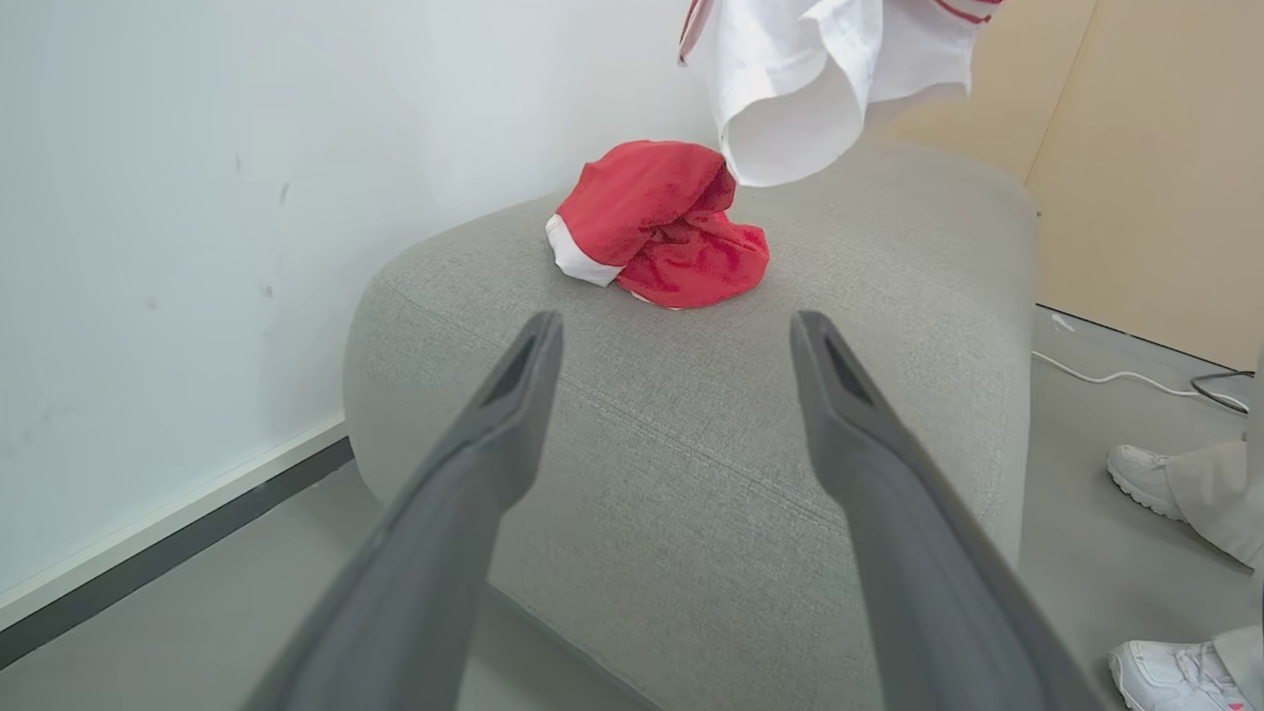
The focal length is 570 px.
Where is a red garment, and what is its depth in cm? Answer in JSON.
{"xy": [659, 225], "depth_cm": 43.9}
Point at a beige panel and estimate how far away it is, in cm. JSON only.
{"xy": [1214, 95], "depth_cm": 112.6}
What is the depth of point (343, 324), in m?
0.63
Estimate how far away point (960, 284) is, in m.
0.58
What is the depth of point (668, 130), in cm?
104.4
